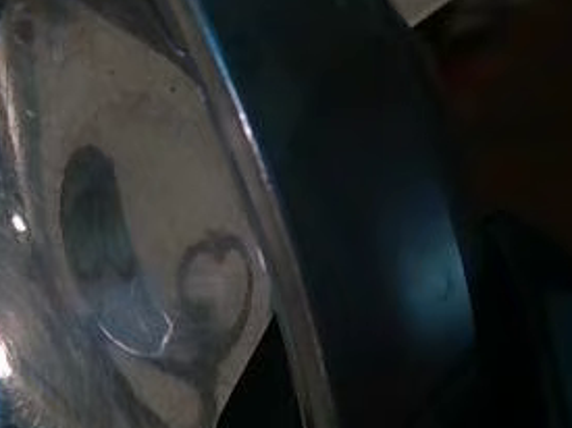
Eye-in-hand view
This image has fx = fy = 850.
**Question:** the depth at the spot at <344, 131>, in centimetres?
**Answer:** About 6.7 cm

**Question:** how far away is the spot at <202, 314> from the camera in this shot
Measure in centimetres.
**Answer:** About 13.5 cm

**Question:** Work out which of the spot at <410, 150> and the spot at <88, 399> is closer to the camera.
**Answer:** The spot at <410, 150>

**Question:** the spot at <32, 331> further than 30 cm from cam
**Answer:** Nope

